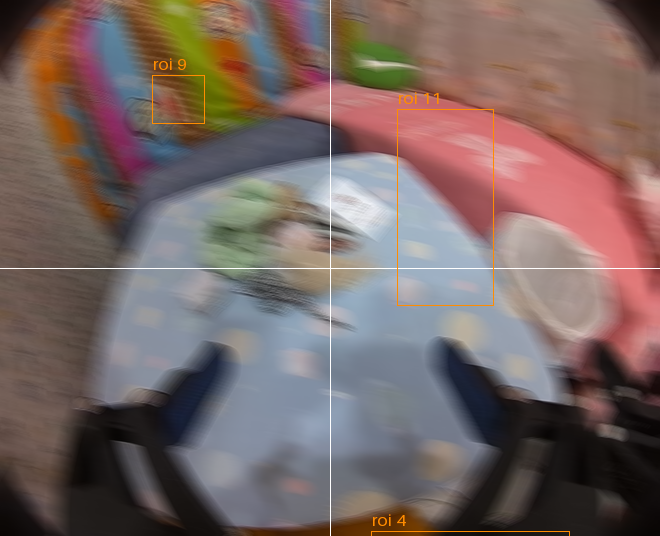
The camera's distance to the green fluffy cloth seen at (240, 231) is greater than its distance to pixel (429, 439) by 13.5 cm.
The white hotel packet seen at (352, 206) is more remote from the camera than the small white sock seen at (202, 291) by 9.2 cm.
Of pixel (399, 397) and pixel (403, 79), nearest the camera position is pixel (399, 397).
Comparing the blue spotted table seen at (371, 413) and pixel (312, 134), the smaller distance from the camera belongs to the blue spotted table seen at (371, 413).
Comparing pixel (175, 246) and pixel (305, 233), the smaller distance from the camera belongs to pixel (305, 233).
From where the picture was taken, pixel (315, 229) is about 38.9 cm away.
